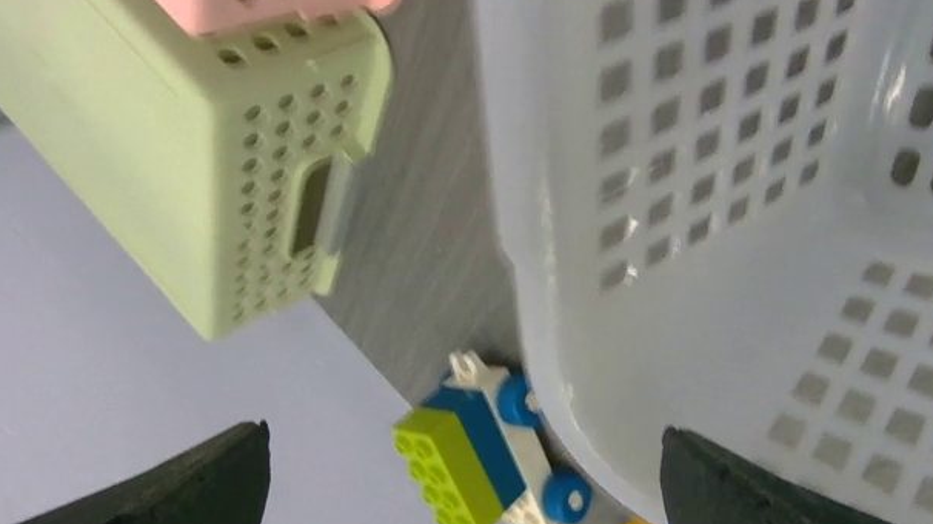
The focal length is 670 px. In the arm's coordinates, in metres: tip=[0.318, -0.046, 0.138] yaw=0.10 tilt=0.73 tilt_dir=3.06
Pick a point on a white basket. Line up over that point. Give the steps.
White basket: at (809, 164)
Where the gripper would land: (723, 211)
Error right in the picture ≈ 0.022 m
Error up in the picture ≈ 0.029 m
Picture right, in the arm's axes = (cos(yaw), sin(yaw)) = (cos(0.10), sin(0.10)) = (0.995, 0.100)
Picture up, in the arm's axes = (-sin(yaw), cos(yaw)) = (-0.100, 0.995)
Move = error right × picture right + error up × picture up = 0.022 × (0.995, 0.100) + 0.029 × (-0.100, 0.995) = (0.019, 0.031) m
Goal = tip + move = (0.318, -0.046) + (0.019, 0.031) = (0.337, -0.015) m
Length of the move = √(0.019² + 0.031²) = 0.036 m
Lined up to begin with (within 0.02 m)? 0.036 ≥ 0.02, so no
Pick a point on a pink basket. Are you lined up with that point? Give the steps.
Pink basket: at (219, 14)
Where the gripper would land: (723, 211)
Error right in the picture ≈ -0.157 m
Error up in the picture ≈ 0.047 m
Picture right, in the arm's axes = (cos(yaw), sin(yaw)) = (cos(0.10), sin(0.10)) = (0.995, 0.100)
Picture up, in the arm's axes = (-sin(yaw), cos(yaw)) = (-0.100, 0.995)
Move = error right × picture right + error up × picture up = -0.157 × (0.995, 0.100) + 0.047 × (-0.100, 0.995) = (-0.161, 0.031) m
Goal = tip + move = (0.318, -0.046) + (-0.161, 0.031) = (0.157, -0.015) m
Length of the move = √((-0.161)² + 0.031²) = 0.164 m
Lined up (within 0.02 m)? 0.164 ≥ 0.02, so no
